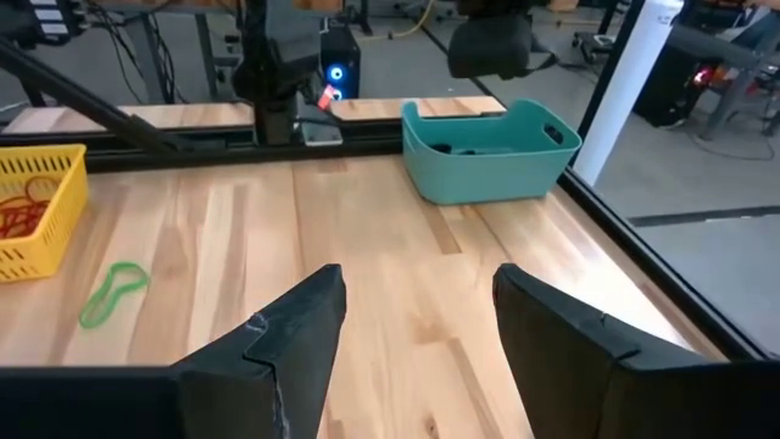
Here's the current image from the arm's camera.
**Is the teal basket at x=500, y=157 located at the right of the gripper, in this picture?**
Yes.

**how far is the yellow basket at x=31, y=254 away from the gripper tips
In m, please.**
The gap is 0.374 m.

**Tell me how far into the scene the teal basket at x=500, y=157 sits, measured from the camera. In m, please.**
Close to 0.434 m.

